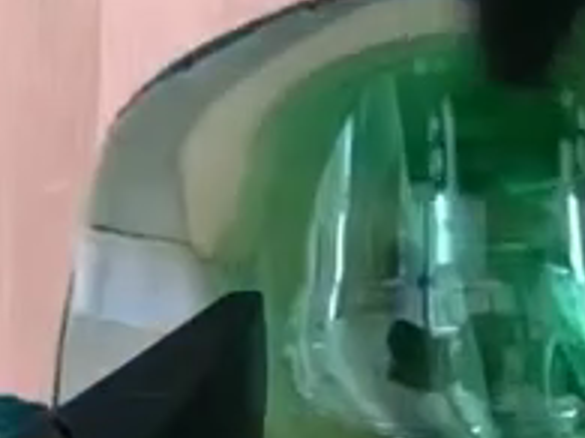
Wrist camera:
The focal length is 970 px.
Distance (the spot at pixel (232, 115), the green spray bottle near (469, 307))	41 mm.
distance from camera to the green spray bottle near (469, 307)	119 mm.
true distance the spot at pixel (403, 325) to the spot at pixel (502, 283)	13 mm.
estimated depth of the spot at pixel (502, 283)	119 mm.
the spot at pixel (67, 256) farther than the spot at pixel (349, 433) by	198 mm.
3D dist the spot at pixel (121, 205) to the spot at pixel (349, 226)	32 mm.
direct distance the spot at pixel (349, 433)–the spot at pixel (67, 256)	213 mm.
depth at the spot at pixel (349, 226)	126 mm.
